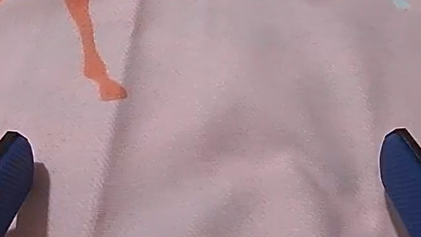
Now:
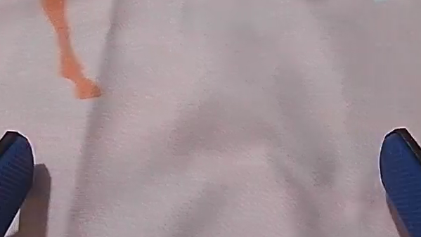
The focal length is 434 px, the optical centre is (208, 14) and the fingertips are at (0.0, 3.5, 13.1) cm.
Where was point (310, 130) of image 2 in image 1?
[335, 139]
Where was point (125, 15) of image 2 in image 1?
[149, 15]
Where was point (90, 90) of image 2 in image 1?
[114, 91]
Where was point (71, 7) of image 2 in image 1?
[94, 5]
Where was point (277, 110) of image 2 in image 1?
[303, 117]
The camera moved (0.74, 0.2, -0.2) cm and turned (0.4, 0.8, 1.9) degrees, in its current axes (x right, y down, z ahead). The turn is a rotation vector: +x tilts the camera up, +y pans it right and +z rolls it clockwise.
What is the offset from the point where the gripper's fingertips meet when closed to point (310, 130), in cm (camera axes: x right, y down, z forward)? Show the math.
Same point in image 1: (335, 139)
Lens distortion: too large to triangulate
Estimated depth ≈ 13.2 cm
Right of the camera ≈ 3.3 cm
Down from the camera ≈ 3.7 cm
From the fingertips = (right, down, depth) - fingertips = (3.3, 3.7, 13.2) - (0.0, 3.5, 13.1) = (3.3, 0.2, 0.1) cm
Between the fingers? maybe
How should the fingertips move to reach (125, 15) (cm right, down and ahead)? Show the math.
Same point in image 1: (149, 15)
Lens distortion: small
Corrected for the turn = (149, 15) rotated by (-0.4, -0.8, -1.9) degrees = (143, 20)
Parallax in x = 143 - 125 = 18 px
Pixels from centre = 143 - 208 = -65 px
Depth = (focal length × move right - pixels from centre × move ahead) / parallax = (434 × 0.74 - (-65) × (-0.2)) / 18 = (321.16 - 13) / 18 = 308.16 / 18 = 17.1 cm
Right of the camera = (x - centre x) × depth / focal length = (125 - 208) × 17.1 / 434 = -3.3 cm
Down from the camera = (y - centre y) × depth / focal length = (15 - 14) × 17.1 / 434 = 0.0 cm
From the fingertips = (right, down, depth) - fingertips = (-3.3, 0.0, 17.1) - (0.0, 3.5, 13.1) = (-3.3, -3.5, 4.0) cm
Between the fingers? no
